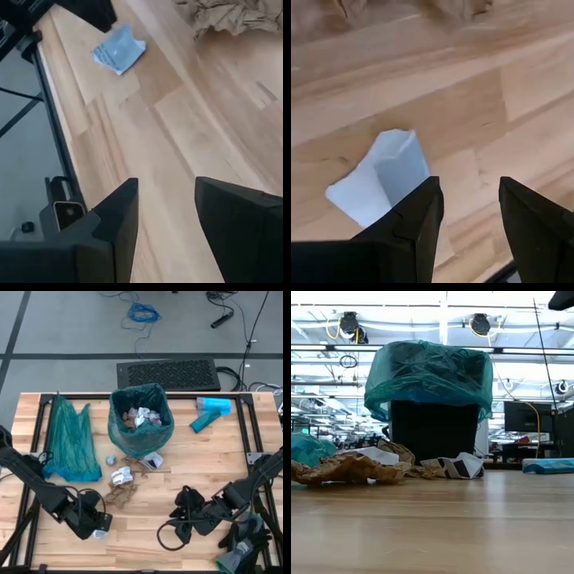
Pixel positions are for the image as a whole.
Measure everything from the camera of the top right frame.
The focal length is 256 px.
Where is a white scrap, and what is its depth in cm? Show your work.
Pixel: (380, 177)
Edge pixels: (346, 213), (418, 140)
Apparent size = √((418 - 346)² + (213 - 140)²) = 103 px
Physical size ≈ 6.1 cm
Distance from the camera = focal length · physical size / apparent size = 256 · 6.1 / 103 = 15.2 cm
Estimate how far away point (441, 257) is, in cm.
20.2
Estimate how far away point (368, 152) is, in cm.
14.9
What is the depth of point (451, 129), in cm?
17.3
